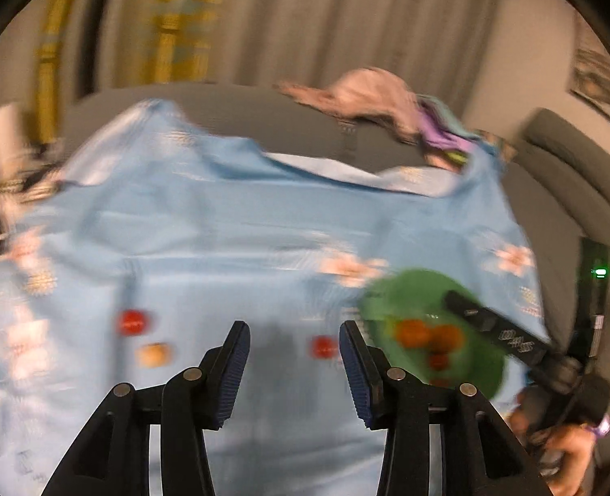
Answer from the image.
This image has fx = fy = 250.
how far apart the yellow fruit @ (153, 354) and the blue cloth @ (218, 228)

22.6 cm

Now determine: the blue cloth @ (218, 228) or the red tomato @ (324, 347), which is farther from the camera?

the blue cloth

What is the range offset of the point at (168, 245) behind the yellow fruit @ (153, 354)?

10.0 cm

